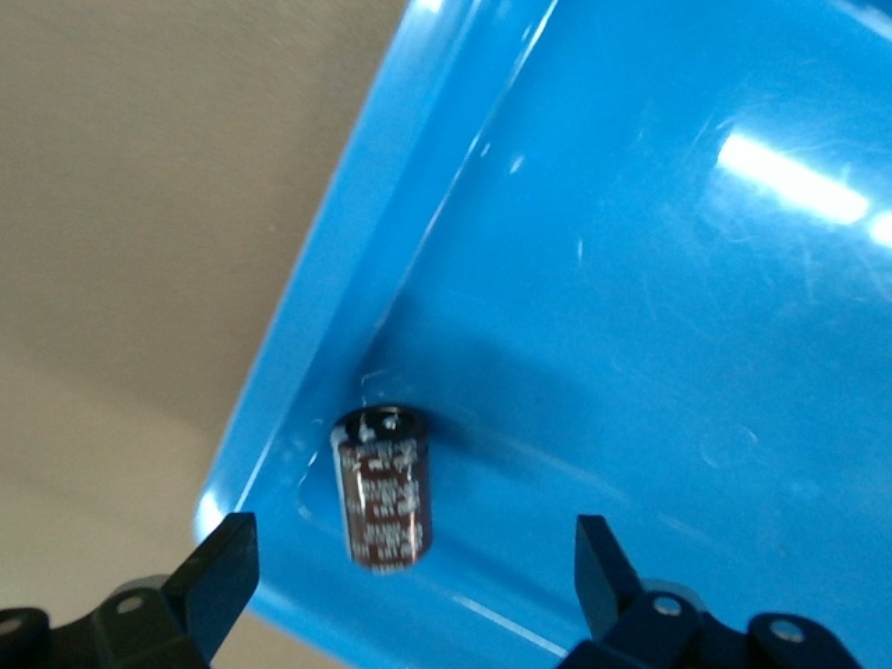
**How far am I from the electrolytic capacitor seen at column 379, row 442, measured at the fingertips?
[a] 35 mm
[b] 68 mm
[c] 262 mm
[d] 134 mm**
a

